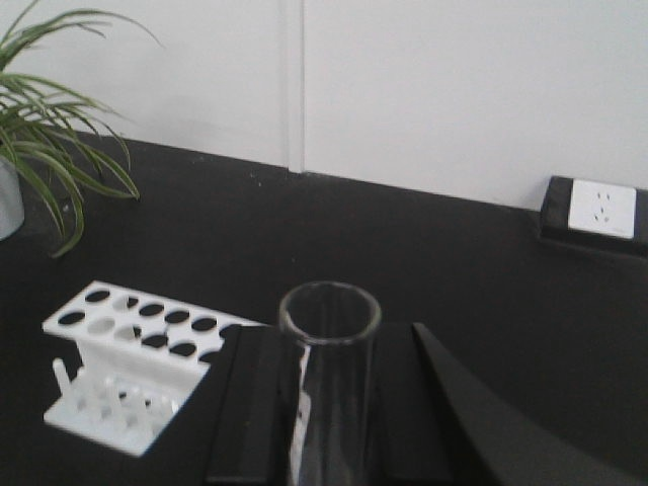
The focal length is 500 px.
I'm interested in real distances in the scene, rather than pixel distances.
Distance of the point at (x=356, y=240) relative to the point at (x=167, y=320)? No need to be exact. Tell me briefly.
That's roughly 0.35 m.
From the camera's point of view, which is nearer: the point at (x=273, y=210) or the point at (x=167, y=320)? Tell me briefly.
The point at (x=167, y=320) is nearer the lens.
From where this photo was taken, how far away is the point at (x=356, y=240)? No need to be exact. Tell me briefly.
0.75 m, roughly.
